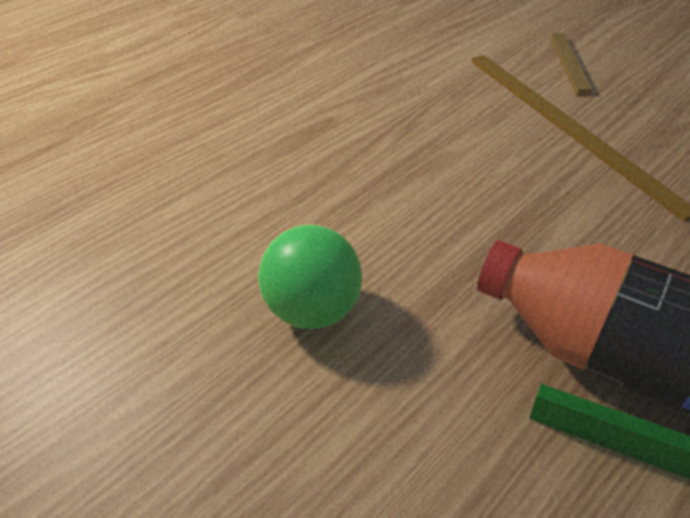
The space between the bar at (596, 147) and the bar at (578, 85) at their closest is 30 mm.
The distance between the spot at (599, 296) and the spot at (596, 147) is 207 mm.
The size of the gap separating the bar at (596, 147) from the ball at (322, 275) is 217 mm.
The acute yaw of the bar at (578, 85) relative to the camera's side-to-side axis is 89 degrees.
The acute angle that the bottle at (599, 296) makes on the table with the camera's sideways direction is 32 degrees.
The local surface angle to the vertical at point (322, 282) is 38 degrees.
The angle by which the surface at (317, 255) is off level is 23 degrees.
